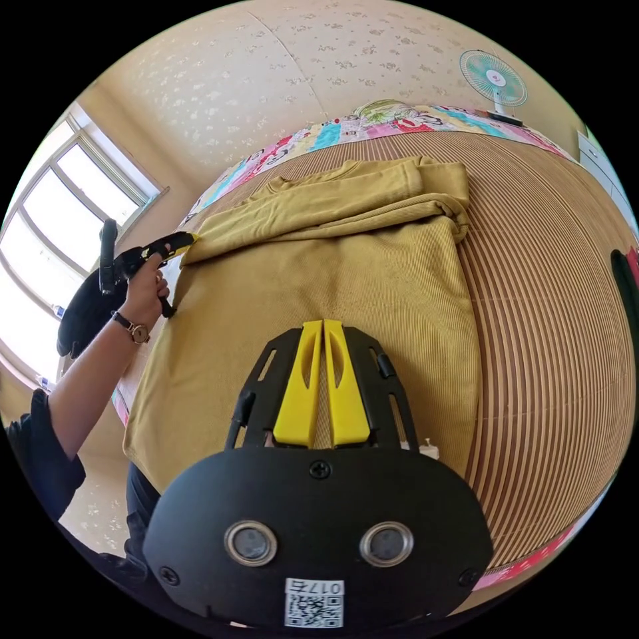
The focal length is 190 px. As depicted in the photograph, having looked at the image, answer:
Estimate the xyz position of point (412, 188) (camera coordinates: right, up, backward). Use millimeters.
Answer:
(126, 180, -186)

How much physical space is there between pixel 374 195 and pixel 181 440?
1.422 ft

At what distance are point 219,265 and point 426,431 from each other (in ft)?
1.314

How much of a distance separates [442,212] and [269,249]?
251 mm

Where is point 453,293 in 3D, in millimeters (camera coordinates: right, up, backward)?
(122, 28, -137)

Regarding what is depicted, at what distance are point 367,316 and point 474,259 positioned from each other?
143 mm

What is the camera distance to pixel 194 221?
30.29 inches

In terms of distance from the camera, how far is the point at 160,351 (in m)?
0.302

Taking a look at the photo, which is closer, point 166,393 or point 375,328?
point 375,328

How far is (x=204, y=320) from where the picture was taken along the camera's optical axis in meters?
0.275

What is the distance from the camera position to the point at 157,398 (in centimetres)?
25.2

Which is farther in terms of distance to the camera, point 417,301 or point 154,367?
point 154,367

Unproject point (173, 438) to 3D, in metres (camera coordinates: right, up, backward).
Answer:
(-0.215, -0.170, -0.201)

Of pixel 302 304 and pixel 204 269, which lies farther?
pixel 204 269

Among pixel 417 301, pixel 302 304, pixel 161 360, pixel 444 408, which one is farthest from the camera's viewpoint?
pixel 161 360

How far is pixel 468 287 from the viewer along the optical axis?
0.481 feet

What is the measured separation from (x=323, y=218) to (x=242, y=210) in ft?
0.866

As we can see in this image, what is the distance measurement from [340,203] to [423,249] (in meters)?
0.150

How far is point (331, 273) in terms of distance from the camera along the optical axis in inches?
8.47

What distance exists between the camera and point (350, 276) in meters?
0.203

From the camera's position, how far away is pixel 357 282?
7.66 inches

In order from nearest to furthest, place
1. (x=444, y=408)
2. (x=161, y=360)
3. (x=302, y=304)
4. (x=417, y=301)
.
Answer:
(x=444, y=408), (x=417, y=301), (x=302, y=304), (x=161, y=360)

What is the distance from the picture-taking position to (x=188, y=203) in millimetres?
1416
